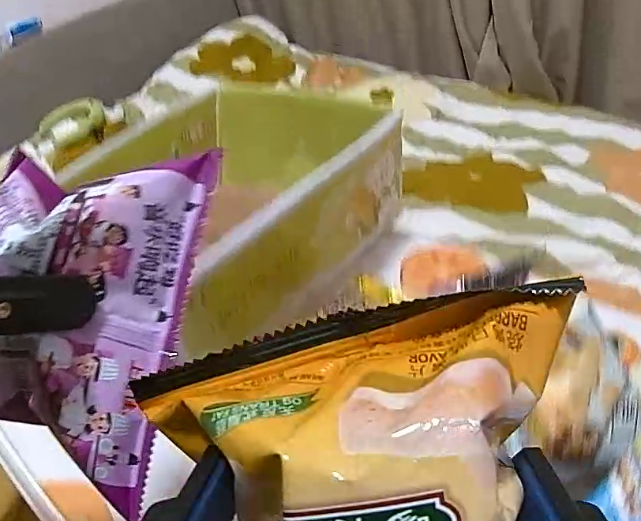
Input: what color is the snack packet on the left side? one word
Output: Purple
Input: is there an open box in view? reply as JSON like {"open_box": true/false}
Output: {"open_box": true}
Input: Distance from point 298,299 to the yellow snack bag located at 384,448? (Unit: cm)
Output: About 28.4 centimetres apart.
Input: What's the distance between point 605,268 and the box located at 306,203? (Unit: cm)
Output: Close to 54.2 centimetres.
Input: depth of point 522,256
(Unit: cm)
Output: The camera is 67.7 centimetres from point 522,256.
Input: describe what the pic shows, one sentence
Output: A gripper at the bottom is at a yellow-orange snack bag, with a purple snack packet on the left and an open green box behind them on a patterned floral blanket.
